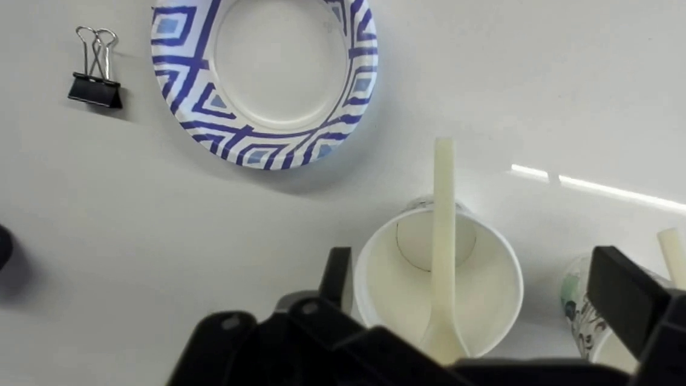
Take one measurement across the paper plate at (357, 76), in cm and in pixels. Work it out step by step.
Physical span ~ 14.7 cm
Edge pixels: (155, 78), (376, 78)
Span in pixels = 376 - 155 = 221 px
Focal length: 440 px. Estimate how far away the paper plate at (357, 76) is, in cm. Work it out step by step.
Distance = focal length * physical span / span in pixels = 440 * 14.7 / 221 = 29.3 cm
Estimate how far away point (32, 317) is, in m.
0.387
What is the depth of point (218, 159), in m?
0.343
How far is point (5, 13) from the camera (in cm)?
33.3
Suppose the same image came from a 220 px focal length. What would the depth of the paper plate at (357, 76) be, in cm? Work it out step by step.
Distance = focal length * physical span / span in pixels = 220 * 14.7 / 221 = 14.6 cm
